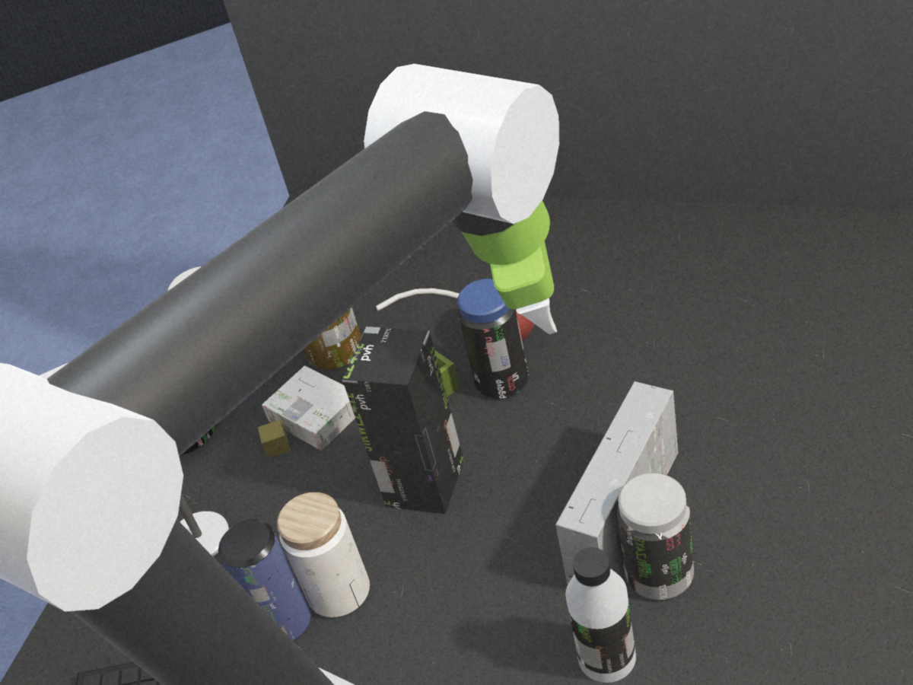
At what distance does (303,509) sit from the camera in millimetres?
1121

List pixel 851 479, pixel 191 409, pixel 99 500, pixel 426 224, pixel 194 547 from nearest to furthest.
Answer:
pixel 99 500 < pixel 191 409 < pixel 194 547 < pixel 426 224 < pixel 851 479

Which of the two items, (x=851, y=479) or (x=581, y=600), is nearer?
(x=581, y=600)

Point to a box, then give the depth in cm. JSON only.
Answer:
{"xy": [613, 466], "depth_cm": 113.0}

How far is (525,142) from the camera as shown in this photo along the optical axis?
90.6 cm

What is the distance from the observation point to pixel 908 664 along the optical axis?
3.410 feet

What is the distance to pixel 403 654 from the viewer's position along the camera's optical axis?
44.69 inches

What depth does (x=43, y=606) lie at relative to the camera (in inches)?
80.65

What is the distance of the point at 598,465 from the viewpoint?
113.5 centimetres

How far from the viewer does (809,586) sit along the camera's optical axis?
3.646 ft

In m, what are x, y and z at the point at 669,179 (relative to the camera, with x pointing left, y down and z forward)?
(-0.268, -0.205, 1.521)

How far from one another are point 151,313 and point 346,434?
26.17 inches

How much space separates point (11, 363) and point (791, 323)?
1.756 m

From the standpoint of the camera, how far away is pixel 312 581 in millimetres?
1134

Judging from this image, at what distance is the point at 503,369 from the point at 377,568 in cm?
25.6

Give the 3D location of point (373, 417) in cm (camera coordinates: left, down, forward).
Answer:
(7.9, 7.2, 116.3)

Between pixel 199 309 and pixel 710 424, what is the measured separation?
0.709 m

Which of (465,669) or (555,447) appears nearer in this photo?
(465,669)
